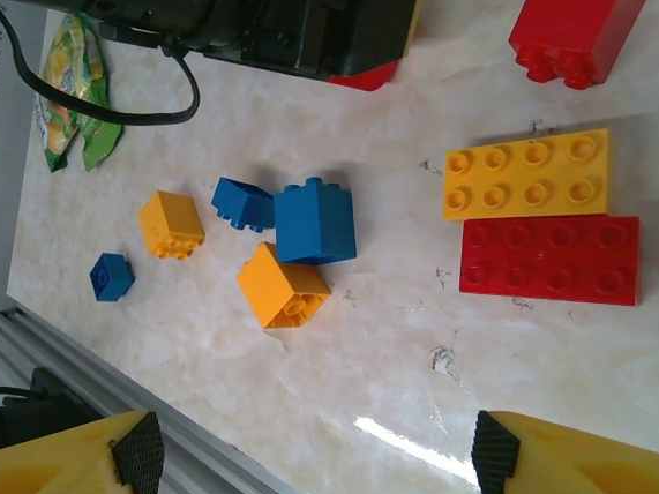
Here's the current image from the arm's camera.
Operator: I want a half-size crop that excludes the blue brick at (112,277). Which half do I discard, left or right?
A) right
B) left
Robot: B
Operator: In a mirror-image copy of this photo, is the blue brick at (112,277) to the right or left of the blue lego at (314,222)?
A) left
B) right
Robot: B
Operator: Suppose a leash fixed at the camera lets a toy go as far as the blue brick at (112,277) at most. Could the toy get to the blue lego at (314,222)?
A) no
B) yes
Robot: B
